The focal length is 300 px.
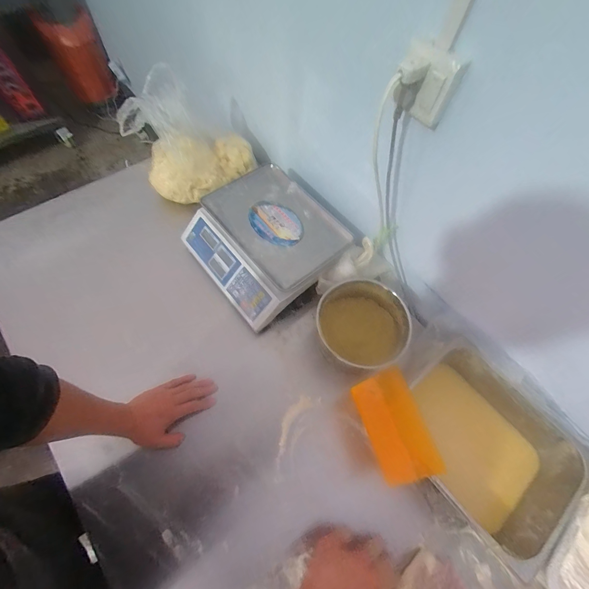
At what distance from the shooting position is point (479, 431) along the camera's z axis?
0.618 metres

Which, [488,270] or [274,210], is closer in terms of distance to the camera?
[488,270]

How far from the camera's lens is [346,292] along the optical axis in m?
0.721

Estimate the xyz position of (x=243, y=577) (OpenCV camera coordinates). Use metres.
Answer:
(-0.090, 0.497, 0.521)

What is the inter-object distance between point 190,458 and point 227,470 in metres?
0.079

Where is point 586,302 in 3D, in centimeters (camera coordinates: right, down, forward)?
(49.3, 1.3, 50.1)

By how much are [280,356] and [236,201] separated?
0.399 m

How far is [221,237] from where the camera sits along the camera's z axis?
2.399ft

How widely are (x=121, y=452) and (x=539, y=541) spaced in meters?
0.768

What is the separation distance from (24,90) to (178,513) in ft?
8.607

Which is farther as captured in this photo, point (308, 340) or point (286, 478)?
point (308, 340)

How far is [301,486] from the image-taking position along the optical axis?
59.1 centimetres

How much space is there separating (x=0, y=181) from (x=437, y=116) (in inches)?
102.43

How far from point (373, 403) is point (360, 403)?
0.92 inches

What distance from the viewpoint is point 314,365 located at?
26.98 inches

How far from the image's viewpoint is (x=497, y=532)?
559 mm

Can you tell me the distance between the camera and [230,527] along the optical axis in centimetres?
54.9

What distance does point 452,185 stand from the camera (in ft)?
1.866

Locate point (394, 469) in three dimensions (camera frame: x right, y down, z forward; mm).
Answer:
(174, 304, 515)

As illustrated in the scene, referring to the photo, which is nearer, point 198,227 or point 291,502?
point 291,502

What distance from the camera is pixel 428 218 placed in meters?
0.628
